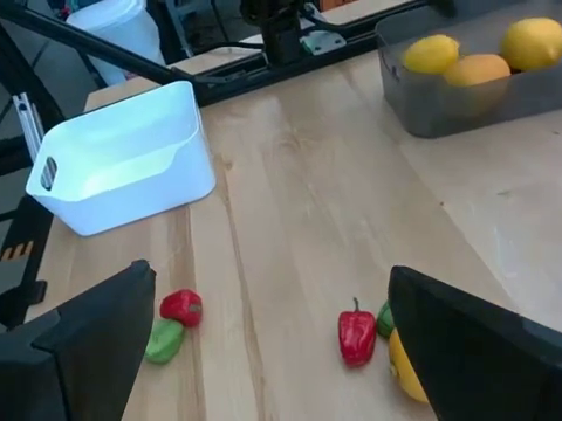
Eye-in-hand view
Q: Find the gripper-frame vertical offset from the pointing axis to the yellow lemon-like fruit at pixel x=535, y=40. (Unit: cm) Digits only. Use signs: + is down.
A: -8.5
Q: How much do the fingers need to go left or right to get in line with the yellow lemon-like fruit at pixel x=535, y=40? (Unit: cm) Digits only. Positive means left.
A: -27.2
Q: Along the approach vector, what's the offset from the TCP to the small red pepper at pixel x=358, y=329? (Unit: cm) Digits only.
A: 12.3
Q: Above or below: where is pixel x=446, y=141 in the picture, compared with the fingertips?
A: above
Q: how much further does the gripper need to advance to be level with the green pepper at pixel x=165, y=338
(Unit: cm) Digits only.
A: 15.3
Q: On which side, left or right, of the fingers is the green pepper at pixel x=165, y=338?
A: left
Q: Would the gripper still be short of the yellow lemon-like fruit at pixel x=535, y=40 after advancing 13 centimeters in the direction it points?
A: yes
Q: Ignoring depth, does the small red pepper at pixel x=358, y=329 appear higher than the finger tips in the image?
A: no
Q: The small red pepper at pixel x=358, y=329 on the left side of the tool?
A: no
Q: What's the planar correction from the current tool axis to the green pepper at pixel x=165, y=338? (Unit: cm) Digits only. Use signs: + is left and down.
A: 7.3, 14.5
